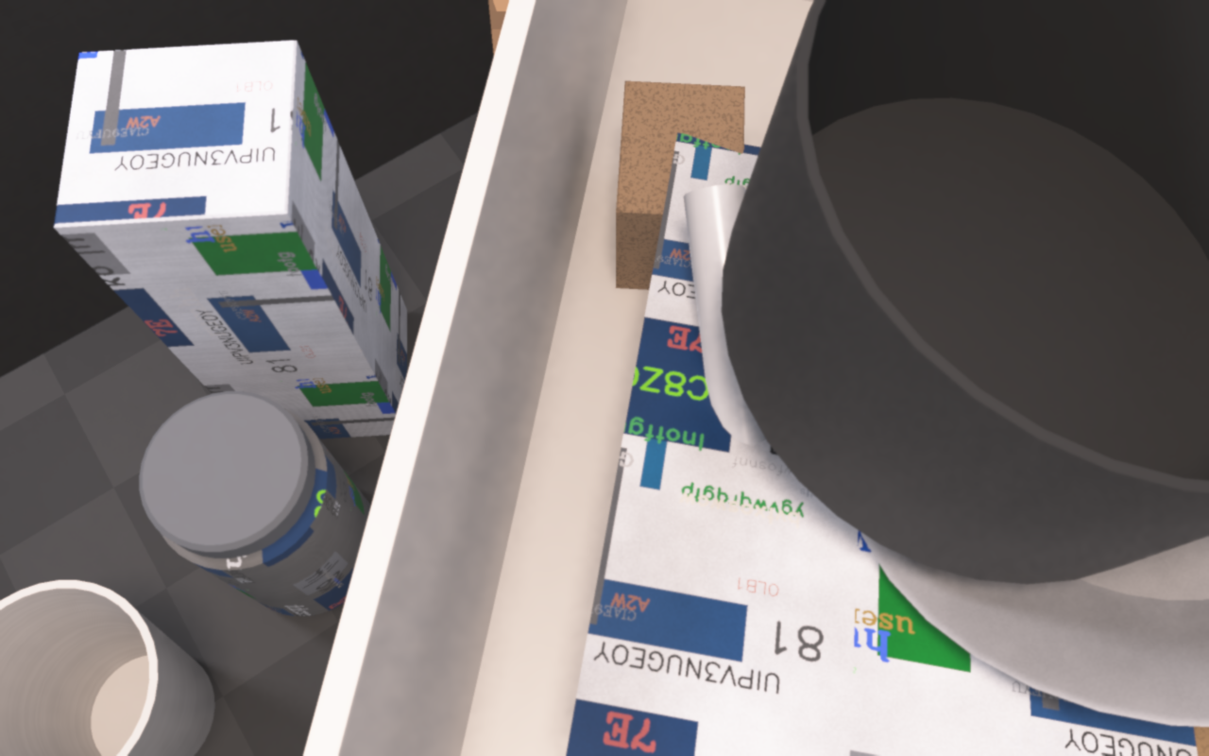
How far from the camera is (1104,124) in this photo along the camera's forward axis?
41.3cm

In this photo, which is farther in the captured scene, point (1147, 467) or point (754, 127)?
point (754, 127)

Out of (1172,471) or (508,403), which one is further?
(508,403)

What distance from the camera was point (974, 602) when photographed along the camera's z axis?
370mm

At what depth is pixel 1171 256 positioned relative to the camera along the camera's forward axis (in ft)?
1.331

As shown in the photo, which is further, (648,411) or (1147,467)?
(648,411)

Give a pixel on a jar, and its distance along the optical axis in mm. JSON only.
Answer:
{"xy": [255, 502], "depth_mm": 394}

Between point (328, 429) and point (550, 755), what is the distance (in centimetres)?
18.6

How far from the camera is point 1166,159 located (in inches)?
15.96

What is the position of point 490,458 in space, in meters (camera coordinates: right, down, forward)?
(-0.045, 0.032, 0.427)

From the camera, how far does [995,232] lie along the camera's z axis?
402 millimetres

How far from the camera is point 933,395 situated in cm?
26.3

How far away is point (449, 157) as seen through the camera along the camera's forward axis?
0.600 metres

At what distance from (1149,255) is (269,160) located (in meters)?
0.319

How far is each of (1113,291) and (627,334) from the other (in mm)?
236

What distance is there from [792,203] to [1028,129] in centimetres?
18.6

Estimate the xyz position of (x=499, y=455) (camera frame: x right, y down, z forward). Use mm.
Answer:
(-44, 32, 446)

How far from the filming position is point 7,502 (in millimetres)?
527
